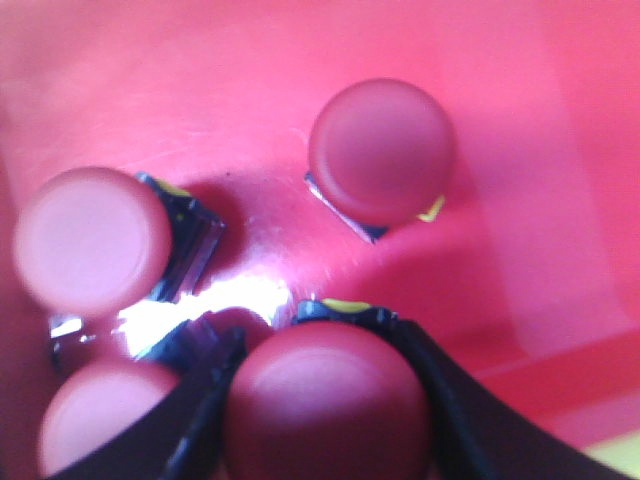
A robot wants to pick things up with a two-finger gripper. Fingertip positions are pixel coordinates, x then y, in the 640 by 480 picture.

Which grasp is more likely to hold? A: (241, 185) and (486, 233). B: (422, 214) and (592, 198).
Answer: A

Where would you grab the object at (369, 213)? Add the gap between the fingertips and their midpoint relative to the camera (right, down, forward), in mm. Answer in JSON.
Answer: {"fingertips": [[284, 125], [455, 222]], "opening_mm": 60, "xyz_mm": [16, -17, 150]}

